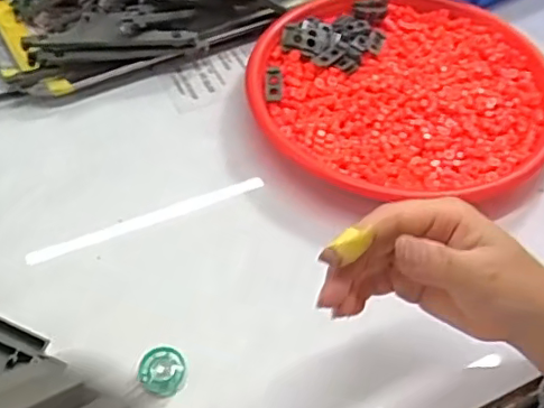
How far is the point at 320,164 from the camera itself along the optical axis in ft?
1.55

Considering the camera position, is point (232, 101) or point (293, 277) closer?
point (293, 277)

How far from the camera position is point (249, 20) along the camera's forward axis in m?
0.61

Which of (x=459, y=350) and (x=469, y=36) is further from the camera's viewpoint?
(x=469, y=36)

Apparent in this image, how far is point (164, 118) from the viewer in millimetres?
545

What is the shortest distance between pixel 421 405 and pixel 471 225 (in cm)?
13.1

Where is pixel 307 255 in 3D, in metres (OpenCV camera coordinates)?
(0.026, 0.037, 0.453)

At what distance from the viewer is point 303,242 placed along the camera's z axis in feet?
1.50

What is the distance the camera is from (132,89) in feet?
1.83

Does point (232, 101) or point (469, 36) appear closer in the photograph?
point (232, 101)

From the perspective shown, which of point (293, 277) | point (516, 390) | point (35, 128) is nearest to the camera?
point (516, 390)

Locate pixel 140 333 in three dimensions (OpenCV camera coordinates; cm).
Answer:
(-8.6, 8.5, 41.1)

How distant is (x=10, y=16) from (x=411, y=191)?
1.376 ft

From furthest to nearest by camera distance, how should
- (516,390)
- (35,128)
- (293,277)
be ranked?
(35,128)
(293,277)
(516,390)

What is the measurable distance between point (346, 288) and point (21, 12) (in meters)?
0.47

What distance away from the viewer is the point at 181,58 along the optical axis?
1.882 feet

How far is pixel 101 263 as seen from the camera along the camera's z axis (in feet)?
1.47

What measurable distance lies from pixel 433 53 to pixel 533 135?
4.83 inches

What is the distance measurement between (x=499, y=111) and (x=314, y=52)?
0.16m

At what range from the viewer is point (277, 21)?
578 mm

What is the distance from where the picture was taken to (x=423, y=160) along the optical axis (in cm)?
49.1

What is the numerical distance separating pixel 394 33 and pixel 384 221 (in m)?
0.34

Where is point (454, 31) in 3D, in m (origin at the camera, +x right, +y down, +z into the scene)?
(0.171, -0.160, 0.594)
